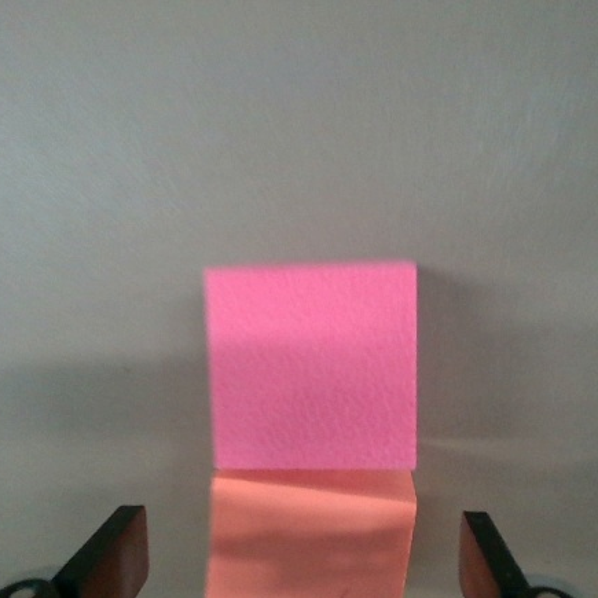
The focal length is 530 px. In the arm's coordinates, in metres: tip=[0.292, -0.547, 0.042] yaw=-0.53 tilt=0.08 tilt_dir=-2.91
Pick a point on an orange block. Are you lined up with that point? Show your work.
Orange block: pixel (307, 558)
Spot straight below the gripper: (304, 537)
Gap right in the picture ≈ 0.001 m
Gap up in the picture ≈ -0.002 m
Picture right, in the arm's axes = (cos(yaw), sin(yaw)) = (cos(-0.53), sin(-0.53)) = (0.863, -0.506)
Picture up, in the arm's axes = (-sin(yaw), cos(yaw)) = (0.506, 0.863)
Move = gap right × picture right + gap up × picture up = 0.001 × (0.863, -0.506) + (-0.002) × (0.506, 0.863) = (0.000, -0.002) m
Target = tip + move = (0.292, -0.547) + (0.000, -0.002) = (0.292, -0.549) m
Length of the move = √(0.000² + (-0.002)²) = 0.002 m
Lined up (within 0.02 m)? 0.002 < 0.02, so yes
